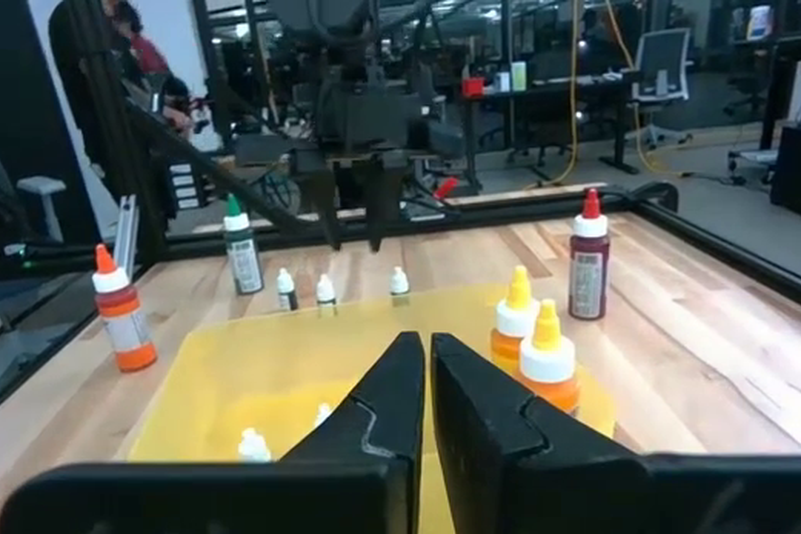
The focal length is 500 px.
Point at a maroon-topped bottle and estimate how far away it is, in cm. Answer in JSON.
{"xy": [591, 256], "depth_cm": 44.6}
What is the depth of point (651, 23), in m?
4.096
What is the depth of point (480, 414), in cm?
7.0
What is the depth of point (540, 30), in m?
3.761
